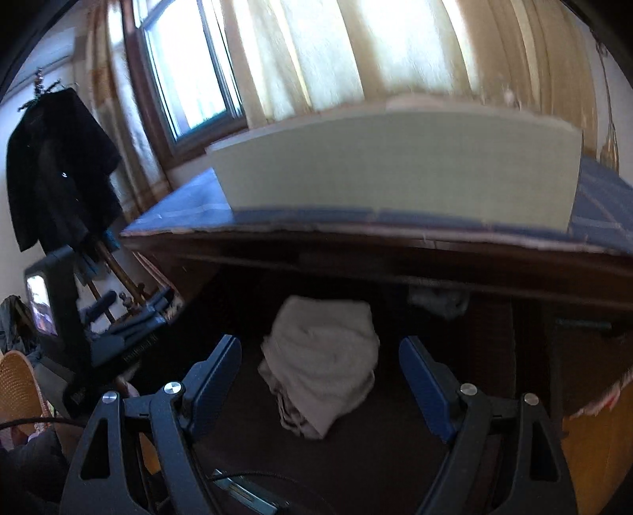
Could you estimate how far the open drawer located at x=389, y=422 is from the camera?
approx. 19.1 cm
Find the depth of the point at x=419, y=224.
approx. 16.0 cm
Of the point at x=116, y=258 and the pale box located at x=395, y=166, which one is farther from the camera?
the point at x=116, y=258
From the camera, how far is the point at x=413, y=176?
approx. 16.0 cm
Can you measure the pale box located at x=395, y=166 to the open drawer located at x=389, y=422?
approx. 22.1 cm
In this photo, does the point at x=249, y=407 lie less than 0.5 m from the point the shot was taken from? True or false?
true
